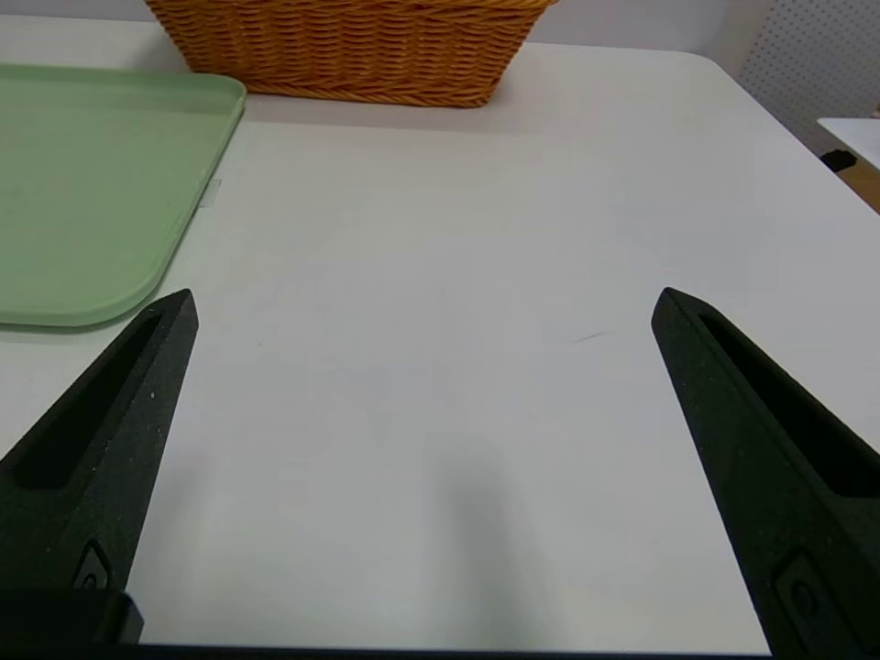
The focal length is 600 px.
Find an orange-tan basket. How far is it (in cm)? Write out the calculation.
Position in the image: (380, 51)
Edges: (182, 53), (515, 53)
Apparent size = 515 - 182 = 333 px
Real size ≈ 23.5 cm
Depth = focal length × real size / apparent size = 600 × 23.5 / 333 = 42.3 cm
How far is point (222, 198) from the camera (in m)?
0.325
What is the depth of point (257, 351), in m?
0.245
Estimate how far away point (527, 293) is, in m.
0.282
